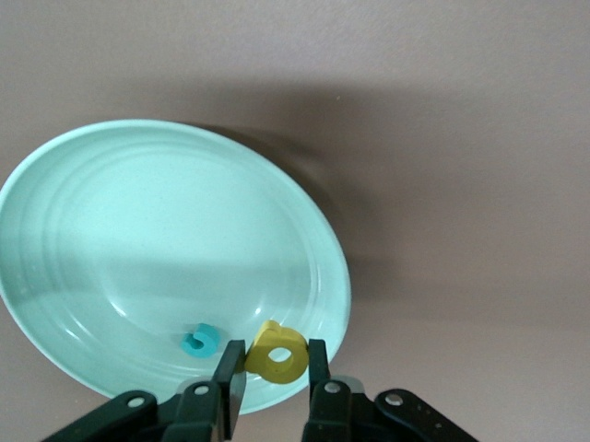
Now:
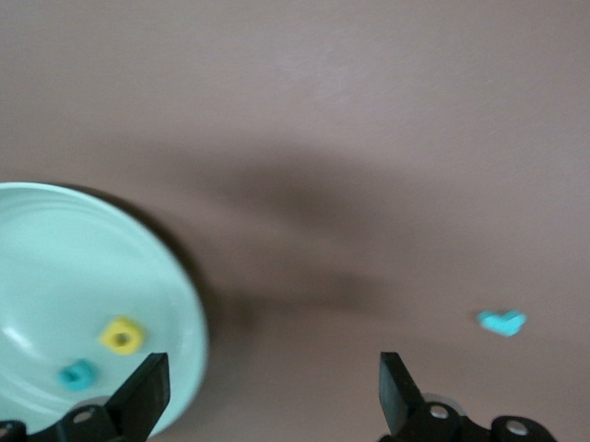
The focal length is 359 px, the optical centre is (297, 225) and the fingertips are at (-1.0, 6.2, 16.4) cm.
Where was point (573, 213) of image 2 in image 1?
out of view
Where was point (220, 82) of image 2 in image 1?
out of view
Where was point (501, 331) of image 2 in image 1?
out of view
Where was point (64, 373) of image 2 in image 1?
[186, 341]
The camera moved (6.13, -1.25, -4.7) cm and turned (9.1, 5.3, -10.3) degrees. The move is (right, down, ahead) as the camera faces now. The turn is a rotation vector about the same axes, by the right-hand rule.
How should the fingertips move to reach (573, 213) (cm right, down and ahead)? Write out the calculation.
In image 1: out of view, so can't triangulate
Estimated depth: about 22.6 cm
Right of the camera: about 17.6 cm
Down from the camera: about -0.8 cm
Offset = (right, down, depth) - fingertips = (17.6, -0.8, 22.6) - (-1.0, 6.2, 16.4) = (18.6, -7.0, 6.2) cm
If I closed now, would that point be between the fingertips? no
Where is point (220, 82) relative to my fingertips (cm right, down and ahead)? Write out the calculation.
In image 1: out of view, so can't triangulate
Estimated depth: about 21.0 cm
Right of the camera = (x - centre x) * depth / focal length = (220 - 297) * 21.0 / 359 = -4.5 cm
Down from the camera = (y - centre y) * depth / focal length = (82 - 225) * 21.0 / 359 = -8.4 cm
Offset = (right, down, depth) - fingertips = (-4.5, -8.4, 21.0) - (-1.0, 6.2, 16.4) = (-3.5, -14.6, 4.6) cm
If I closed now, would that point be between the fingertips? no
